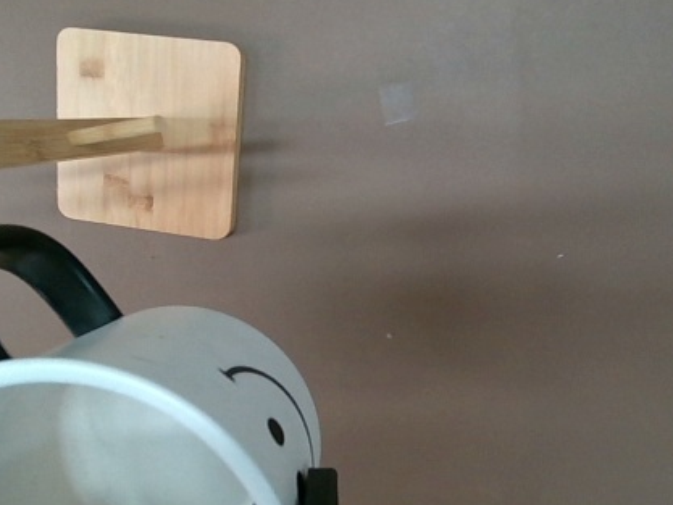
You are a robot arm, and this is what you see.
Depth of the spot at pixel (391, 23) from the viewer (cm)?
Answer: 48 centimeters
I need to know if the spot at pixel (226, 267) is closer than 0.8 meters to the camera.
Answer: yes
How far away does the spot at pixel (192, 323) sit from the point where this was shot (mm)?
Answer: 174 millimeters
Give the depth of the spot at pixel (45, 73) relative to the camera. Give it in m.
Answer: 0.54 meters
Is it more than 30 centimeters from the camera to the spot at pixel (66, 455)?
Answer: no
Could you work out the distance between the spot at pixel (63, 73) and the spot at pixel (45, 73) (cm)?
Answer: 2 centimeters
